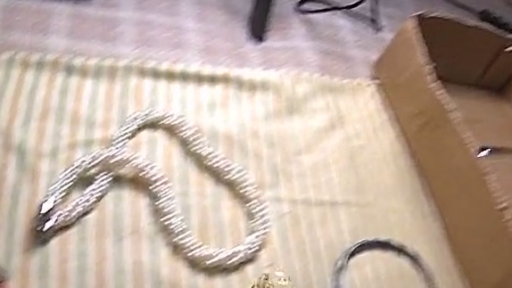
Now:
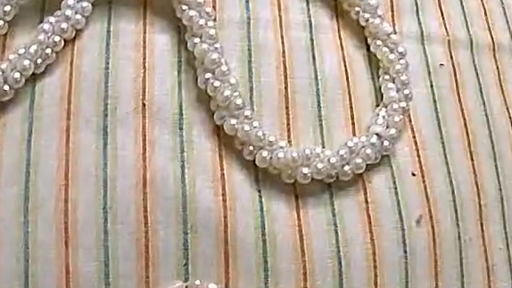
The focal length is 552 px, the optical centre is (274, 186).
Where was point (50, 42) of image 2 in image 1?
[90, 199]
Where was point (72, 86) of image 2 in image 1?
[101, 219]
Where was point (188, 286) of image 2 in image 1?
out of view
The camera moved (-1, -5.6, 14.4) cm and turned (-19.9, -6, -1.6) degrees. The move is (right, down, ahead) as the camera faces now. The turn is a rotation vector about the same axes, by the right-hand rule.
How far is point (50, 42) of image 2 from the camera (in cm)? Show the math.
Match in image 1: (90, 199)
Lens distortion: too large to triangulate
Depth by eye ~ 12.5 cm
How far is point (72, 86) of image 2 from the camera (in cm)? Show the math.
Match in image 1: (101, 219)
Lens distortion: too large to triangulate
Depth by eye ~ 12.7 cm
